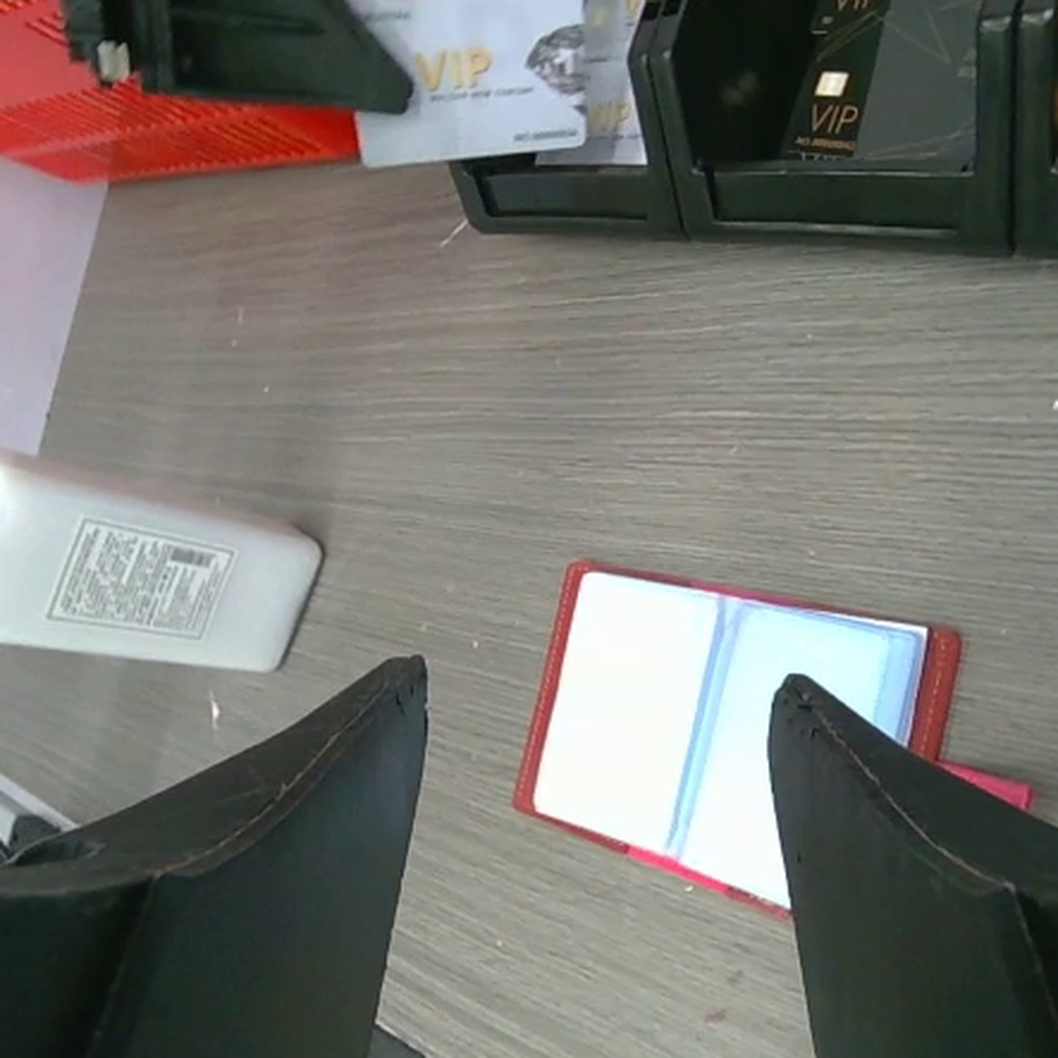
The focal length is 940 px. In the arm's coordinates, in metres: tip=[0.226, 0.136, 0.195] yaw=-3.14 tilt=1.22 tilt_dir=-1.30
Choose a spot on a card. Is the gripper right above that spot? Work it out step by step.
Card: at (497, 72)
Where the gripper would land: (940, 751)
Error right in the picture ≈ -0.107 m
Error up in the picture ≈ 0.237 m
Picture right, in the arm's axes = (cos(yaw), sin(yaw)) = (cos(-3.14), sin(-3.14)) = (-1.000, -0.002)
Picture up, in the arm's axes = (-sin(yaw), cos(yaw)) = (0.002, -1.000)
Move = error right × picture right + error up × picture up = -0.107 × (-1.000, -0.002) + 0.237 × (0.002, -1.000) = (0.107, -0.237) m
Target = tip + move = (0.226, 0.136) + (0.107, -0.237) = (0.333, -0.101) m
Distance to move = √(0.107² + (-0.237)²) = 0.260 m
Lined up (within 0.02 m)? 0.260 ≥ 0.02, so no
